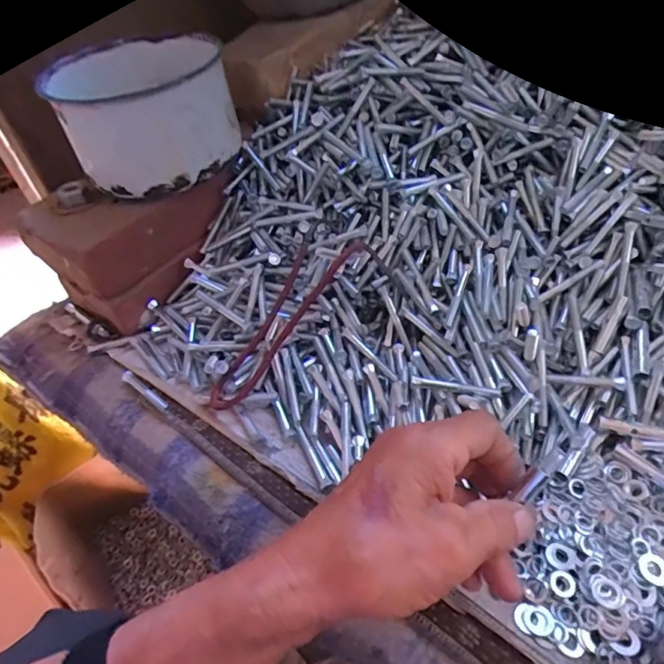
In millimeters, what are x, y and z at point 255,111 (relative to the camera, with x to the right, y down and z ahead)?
(-76, -221, 500)

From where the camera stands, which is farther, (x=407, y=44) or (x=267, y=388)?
(x=407, y=44)

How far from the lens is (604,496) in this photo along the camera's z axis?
304 millimetres

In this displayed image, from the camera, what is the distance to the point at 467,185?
409 millimetres

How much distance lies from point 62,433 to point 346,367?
476 mm

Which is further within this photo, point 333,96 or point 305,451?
point 333,96

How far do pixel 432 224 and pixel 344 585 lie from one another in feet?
0.920

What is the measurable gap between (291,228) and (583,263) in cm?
22.9

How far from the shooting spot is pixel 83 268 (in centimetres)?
39.7

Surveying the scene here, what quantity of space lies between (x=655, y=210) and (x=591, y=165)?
0.059 m

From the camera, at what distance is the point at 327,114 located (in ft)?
1.440

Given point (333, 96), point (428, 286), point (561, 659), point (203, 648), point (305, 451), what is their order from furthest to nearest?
point (333, 96) > point (428, 286) > point (305, 451) > point (561, 659) > point (203, 648)

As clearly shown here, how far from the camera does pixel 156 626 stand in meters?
0.204

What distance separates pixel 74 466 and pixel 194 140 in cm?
50.4

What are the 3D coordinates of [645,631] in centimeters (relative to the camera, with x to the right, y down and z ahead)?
(16.3, 15.5, 26.0)

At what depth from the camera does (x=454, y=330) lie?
365mm

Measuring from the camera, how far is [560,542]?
0.954 ft

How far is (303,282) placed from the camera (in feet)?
1.325

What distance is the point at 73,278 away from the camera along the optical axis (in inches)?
16.94

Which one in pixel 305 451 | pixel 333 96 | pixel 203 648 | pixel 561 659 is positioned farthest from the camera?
pixel 333 96

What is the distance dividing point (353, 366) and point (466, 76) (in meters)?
0.266

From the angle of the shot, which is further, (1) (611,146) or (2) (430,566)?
(1) (611,146)

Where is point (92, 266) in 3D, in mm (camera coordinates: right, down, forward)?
(-188, -51, 392)
